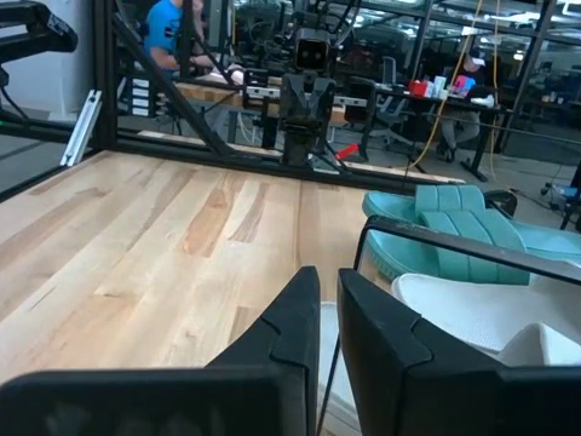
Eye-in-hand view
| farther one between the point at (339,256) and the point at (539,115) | The point at (539,115) |
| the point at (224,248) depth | 47.7cm |
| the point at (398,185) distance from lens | 76.5cm |
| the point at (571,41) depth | 398.0cm |
